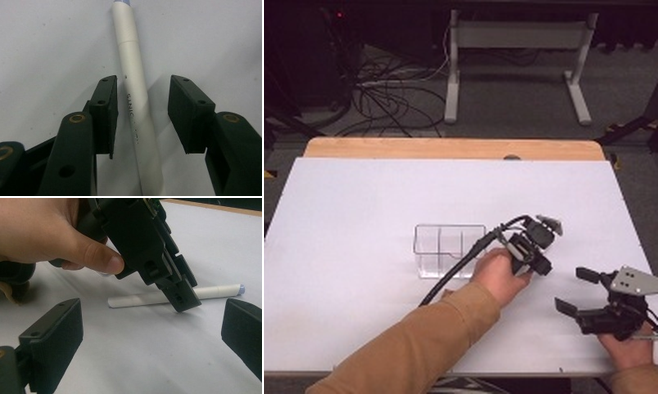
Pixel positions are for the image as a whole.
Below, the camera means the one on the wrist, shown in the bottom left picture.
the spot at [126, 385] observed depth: 13.2 centimeters
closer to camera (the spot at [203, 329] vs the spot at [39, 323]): the spot at [39, 323]
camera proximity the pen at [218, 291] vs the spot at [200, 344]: the spot at [200, 344]
